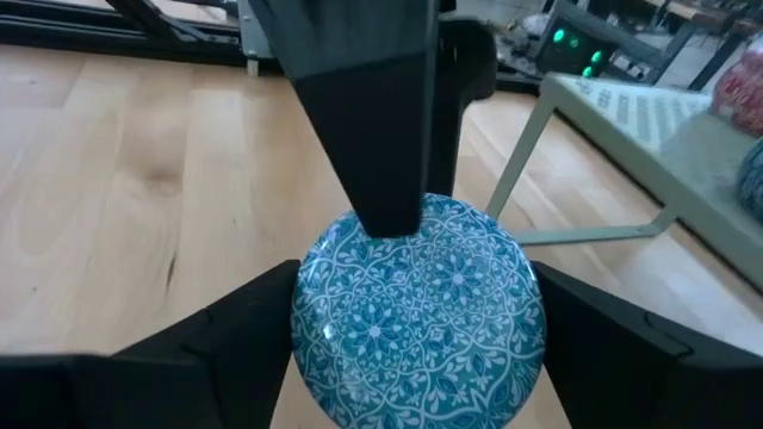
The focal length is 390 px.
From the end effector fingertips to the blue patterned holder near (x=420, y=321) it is 1.8 centimetres.
